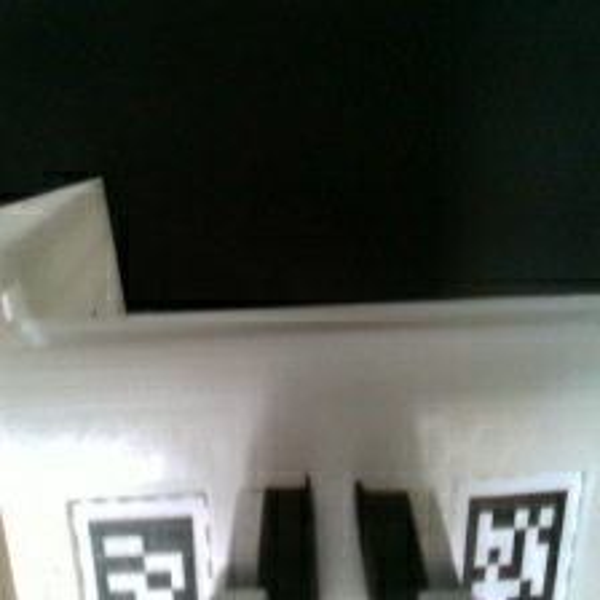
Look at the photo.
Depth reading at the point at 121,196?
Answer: The point at 121,196 sits about 12.9 cm away.
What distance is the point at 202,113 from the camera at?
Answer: It's about 12.6 cm away.
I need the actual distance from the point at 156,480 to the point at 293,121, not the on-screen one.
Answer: ~7.3 cm
